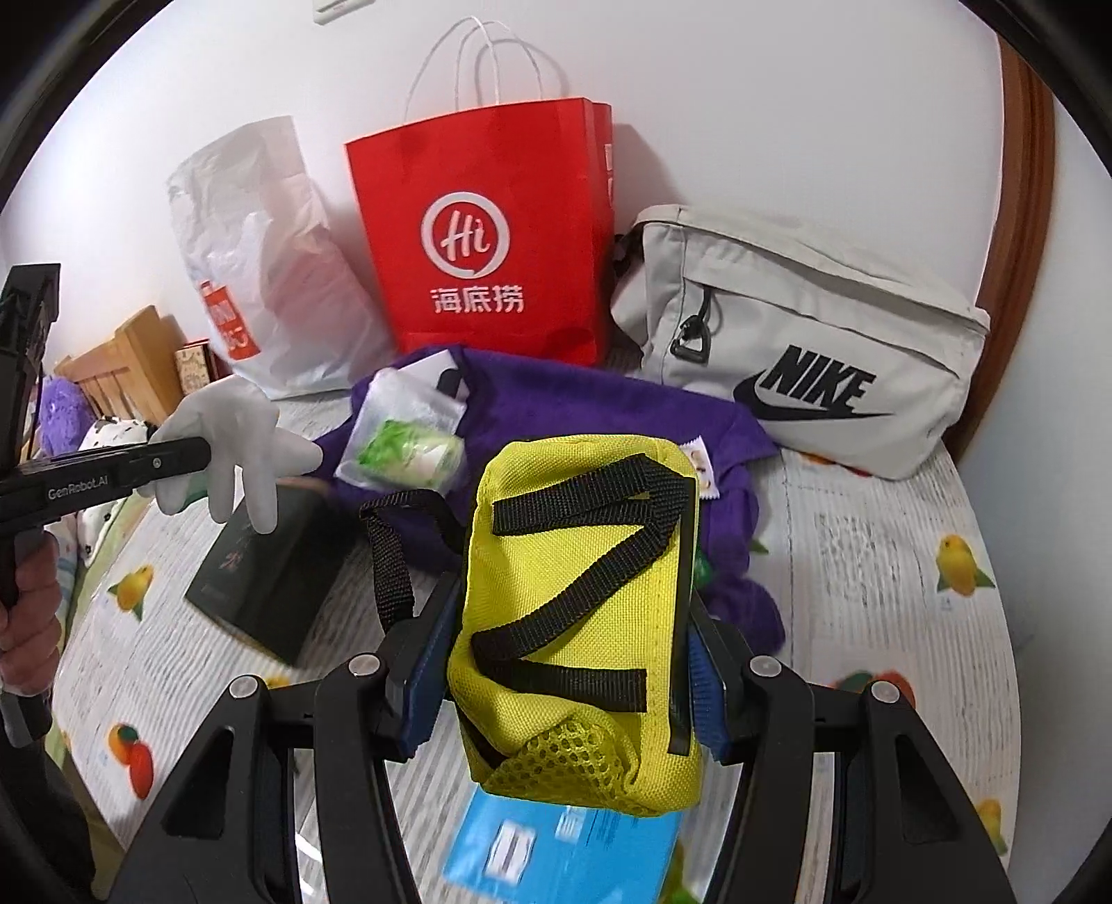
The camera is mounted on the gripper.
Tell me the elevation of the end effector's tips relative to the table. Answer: 12.8 cm.
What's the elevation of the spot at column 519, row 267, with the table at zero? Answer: 12.4 cm.
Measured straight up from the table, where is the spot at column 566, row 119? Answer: 25.7 cm.
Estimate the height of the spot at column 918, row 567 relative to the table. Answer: 0.0 cm.
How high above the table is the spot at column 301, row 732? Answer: 17.2 cm.
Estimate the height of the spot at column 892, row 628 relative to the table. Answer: 0.0 cm.
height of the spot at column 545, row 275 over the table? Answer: 11.5 cm.
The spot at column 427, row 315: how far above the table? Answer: 7.4 cm.
